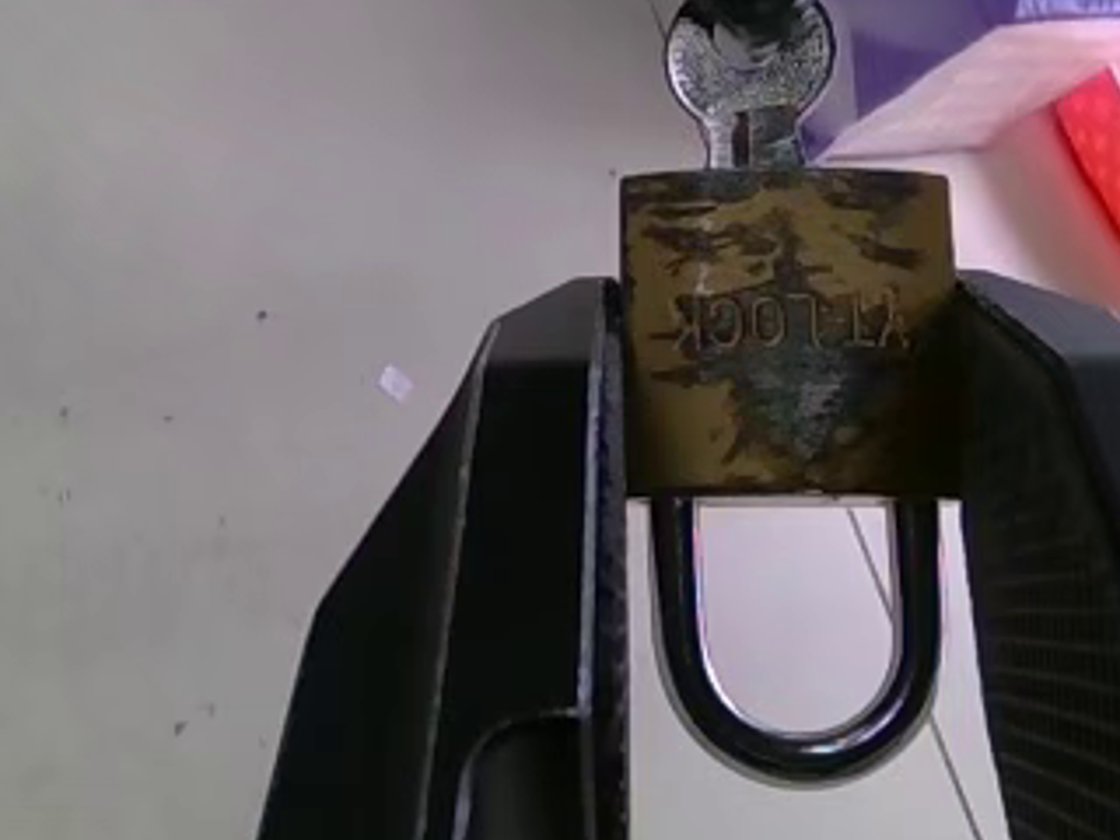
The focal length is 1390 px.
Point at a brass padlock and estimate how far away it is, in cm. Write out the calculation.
Pixel: (782, 285)
Opposite edges: (787, 169), (787, 491)
Size in the image = 491 - 169 = 322 px
Real size ≈ 2.2 cm
Depth = focal length * real size / size in the image = 1390 * 2.2 / 322 = 9.5 cm
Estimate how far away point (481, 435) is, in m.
0.077
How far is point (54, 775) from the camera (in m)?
0.160
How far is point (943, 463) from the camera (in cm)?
9.2
